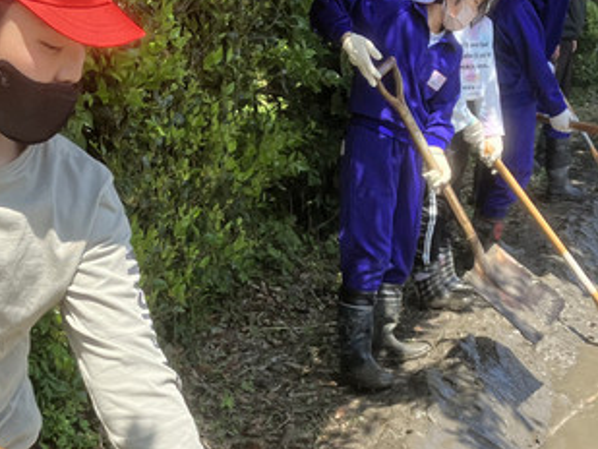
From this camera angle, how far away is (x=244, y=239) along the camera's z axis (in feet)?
17.8

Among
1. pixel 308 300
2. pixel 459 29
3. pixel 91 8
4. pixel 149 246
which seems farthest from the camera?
pixel 308 300

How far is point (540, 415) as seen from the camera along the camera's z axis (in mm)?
5868

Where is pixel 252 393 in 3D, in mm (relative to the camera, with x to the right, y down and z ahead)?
(-232, 840, 5186)

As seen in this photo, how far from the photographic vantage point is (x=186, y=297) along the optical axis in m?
5.04

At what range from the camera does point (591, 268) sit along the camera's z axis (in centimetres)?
812

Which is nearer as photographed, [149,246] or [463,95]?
[149,246]

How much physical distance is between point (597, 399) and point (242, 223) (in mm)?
2296

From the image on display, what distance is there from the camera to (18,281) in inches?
74.5

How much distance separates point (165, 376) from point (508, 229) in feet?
20.7

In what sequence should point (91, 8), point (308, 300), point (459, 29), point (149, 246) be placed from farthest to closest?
1. point (308, 300)
2. point (459, 29)
3. point (149, 246)
4. point (91, 8)

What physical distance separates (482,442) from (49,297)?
3515 mm

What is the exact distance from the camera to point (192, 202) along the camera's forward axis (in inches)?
194

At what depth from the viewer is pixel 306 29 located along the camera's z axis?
5.82m

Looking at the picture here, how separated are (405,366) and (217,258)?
3.82 ft

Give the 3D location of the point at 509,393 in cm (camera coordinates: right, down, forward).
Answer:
(112, 91, 571)

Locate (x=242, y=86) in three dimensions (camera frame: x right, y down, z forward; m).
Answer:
(-0.28, -0.68, 5.21)

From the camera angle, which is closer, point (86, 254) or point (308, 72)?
point (86, 254)

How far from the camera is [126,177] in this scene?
4241 millimetres

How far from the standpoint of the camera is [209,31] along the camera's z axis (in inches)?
188

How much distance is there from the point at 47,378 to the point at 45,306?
205 cm

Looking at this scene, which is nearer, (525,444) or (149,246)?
(149,246)

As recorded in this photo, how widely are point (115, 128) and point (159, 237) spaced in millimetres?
615
